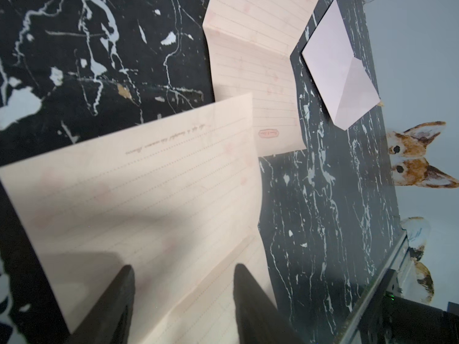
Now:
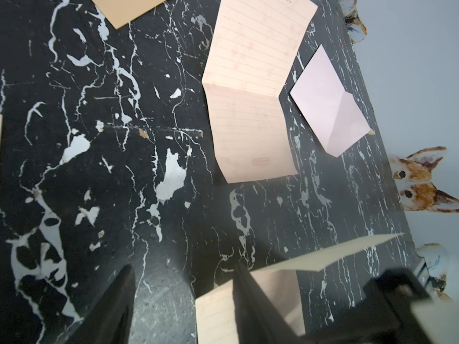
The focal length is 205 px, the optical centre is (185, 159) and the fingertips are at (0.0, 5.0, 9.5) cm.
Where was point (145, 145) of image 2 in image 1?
[126, 108]
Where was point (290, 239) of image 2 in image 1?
[295, 221]
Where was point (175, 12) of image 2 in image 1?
out of view
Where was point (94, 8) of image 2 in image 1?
out of view
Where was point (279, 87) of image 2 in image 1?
[292, 44]
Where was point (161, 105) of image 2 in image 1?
[148, 53]
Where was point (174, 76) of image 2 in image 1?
[166, 14]
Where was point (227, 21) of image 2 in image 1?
out of view
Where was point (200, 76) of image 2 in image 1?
[201, 19]
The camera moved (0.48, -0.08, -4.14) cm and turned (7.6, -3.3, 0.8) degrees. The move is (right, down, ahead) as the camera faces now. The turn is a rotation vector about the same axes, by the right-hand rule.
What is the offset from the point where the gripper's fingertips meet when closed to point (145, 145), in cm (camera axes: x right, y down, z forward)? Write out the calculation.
In image 1: (126, 108)
Lens distortion: small
With the camera's turn undone = (126, 108) rotated by (-7.6, 3.3, -0.8) degrees = (139, 137)
Shift in y = 137 - 145 = -8 px, too small to triangulate
Depth ~ 16.3 cm
Right of the camera = (x - centre x) * depth / focal length = (145 - 185) * 16.3 / 205 = -3.2 cm
Down from the camera = (y - centre y) * depth / focal length = (145 - 159) * 16.3 / 205 = -1.1 cm
From the fingertips = (right, down, depth) - fingertips = (-3.2, -1.1, 16.3) - (0.0, 5.0, 9.5) = (-3.2, -6.1, 6.8) cm
Is that point where the fingertips would close? no
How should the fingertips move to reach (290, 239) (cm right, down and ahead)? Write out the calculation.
In image 1: (295, 221)
Lens distortion: small
With the camera's turn undone = (295, 221) rotated by (-7.6, 3.3, -0.8) degrees = (318, 253)
Shift in x = 318 - 290 = 28 px
Pixels from centre = 318 - 185 = 133 px
Depth = (focal length * move right - pixels from centre * move ahead) / shift = (205 * 0.48 - 133 * (-4.14)) / 28 = (98.4 - (-550.62)) / 28 = 649.02 / 28 = 23.2 cm
Right of the camera ~ 12.0 cm
Down from the camera ~ 8.5 cm
From the fingertips = (right, down, depth) - fingertips = (12.0, 8.5, 23.2) - (0.0, 5.0, 9.5) = (12.0, 3.5, 13.7) cm
Is that point where the fingertips would close? no
